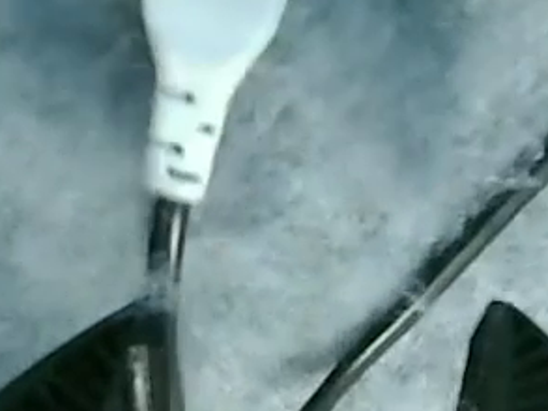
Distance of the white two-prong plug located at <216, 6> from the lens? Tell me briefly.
The camera sees the white two-prong plug located at <216, 6> at a depth of 12 centimeters.
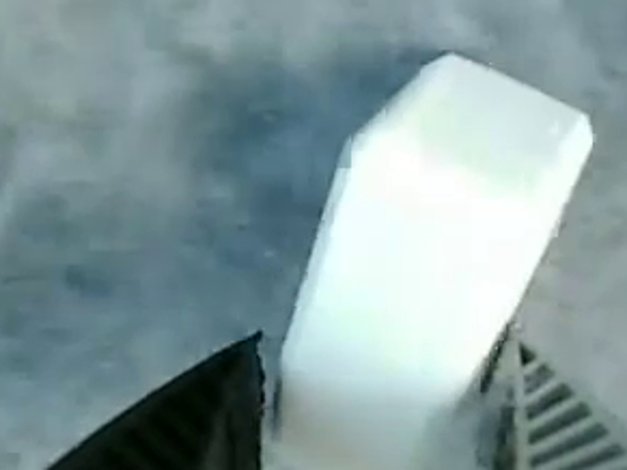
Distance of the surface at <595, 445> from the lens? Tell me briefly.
The camera sees the surface at <595, 445> at a depth of 10 centimeters.
